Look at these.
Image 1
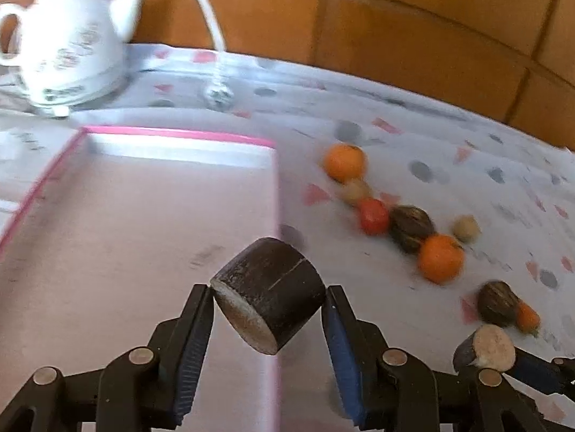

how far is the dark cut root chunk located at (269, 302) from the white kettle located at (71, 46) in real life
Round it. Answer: about 36cm
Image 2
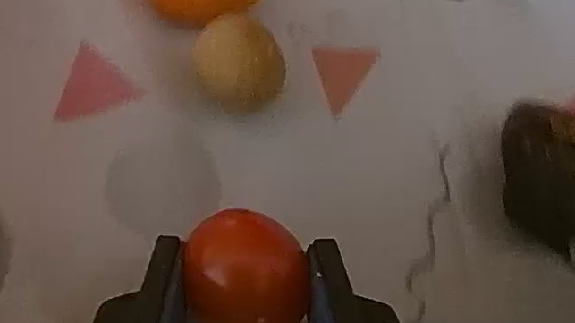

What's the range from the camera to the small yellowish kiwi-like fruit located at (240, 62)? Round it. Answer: about 14cm
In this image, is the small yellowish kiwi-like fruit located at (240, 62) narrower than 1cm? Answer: no
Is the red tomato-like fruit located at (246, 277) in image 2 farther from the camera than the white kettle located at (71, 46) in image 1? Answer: no
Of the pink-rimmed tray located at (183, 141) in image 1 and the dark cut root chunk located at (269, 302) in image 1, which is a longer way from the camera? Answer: the pink-rimmed tray
